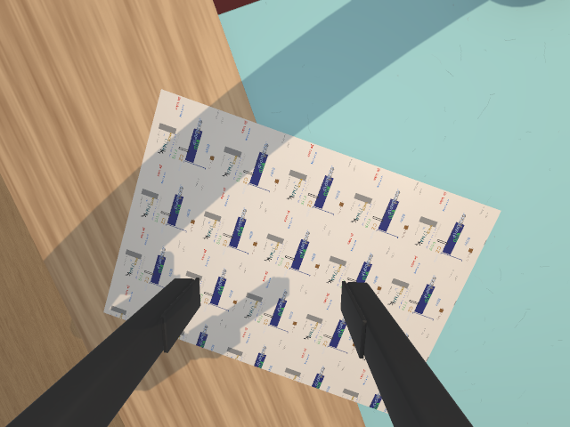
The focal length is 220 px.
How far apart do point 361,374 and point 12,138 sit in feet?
1.234

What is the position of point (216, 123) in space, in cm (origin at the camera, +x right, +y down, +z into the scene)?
(-5.6, -7.5, 18.5)

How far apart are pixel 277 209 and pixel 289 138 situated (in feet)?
0.196

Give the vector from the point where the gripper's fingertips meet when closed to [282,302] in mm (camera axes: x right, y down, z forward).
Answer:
(6, 36, 77)

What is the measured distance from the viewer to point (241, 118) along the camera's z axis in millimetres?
184

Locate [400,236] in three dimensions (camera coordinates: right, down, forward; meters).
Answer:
(0.098, 0.019, 0.190)

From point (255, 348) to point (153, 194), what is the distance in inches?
6.61

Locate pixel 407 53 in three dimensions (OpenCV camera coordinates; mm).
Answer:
(95, -124, 174)

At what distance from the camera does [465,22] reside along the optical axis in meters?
0.169

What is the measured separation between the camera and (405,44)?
0.173 metres

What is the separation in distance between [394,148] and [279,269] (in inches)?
5.56

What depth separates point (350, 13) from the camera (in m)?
0.172

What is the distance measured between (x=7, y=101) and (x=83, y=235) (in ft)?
0.418

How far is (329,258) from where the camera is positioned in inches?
7.69

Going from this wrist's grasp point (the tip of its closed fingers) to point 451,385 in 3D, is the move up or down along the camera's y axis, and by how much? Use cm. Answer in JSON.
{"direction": "down", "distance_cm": 11.5}

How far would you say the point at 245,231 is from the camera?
0.196 metres

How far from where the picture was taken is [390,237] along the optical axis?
19.1cm

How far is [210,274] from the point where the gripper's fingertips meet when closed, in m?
0.097

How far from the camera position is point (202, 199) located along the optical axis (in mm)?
194

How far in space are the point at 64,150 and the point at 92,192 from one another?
4.2 cm

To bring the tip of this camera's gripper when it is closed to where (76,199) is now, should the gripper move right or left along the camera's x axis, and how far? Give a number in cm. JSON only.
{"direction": "left", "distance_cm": 17.8}

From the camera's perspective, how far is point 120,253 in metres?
0.203
